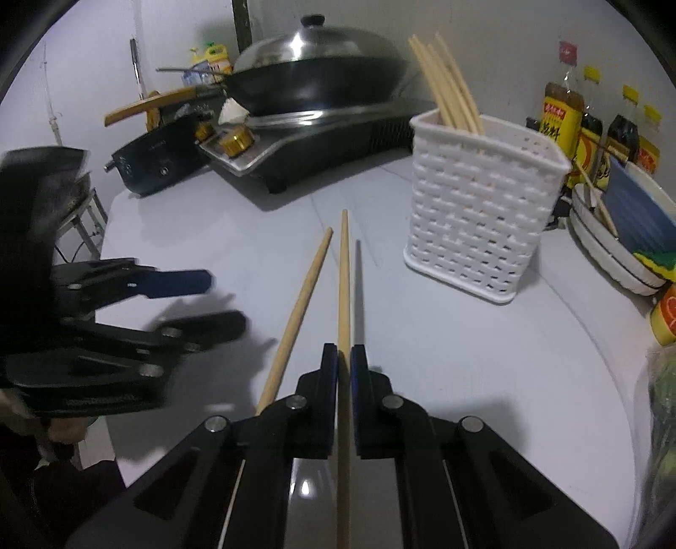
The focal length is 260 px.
Question: What depth would a depth sensor at the camera report for the surface at (x=228, y=90) (centimeters)? Leave out the unit.
Answer: 28.3

Question: Is it the surface at (x=404, y=424) or the surface at (x=352, y=132) that's closer to the camera?
Answer: surface at (x=404, y=424)

Question: Which is closest to the camera between the surface at (x=159, y=294) and the surface at (x=410, y=202)?
Answer: surface at (x=159, y=294)

Question: How far back from the lens is the surface at (x=467, y=162) (centimeters)? Leave out the unit.
Answer: 12.3

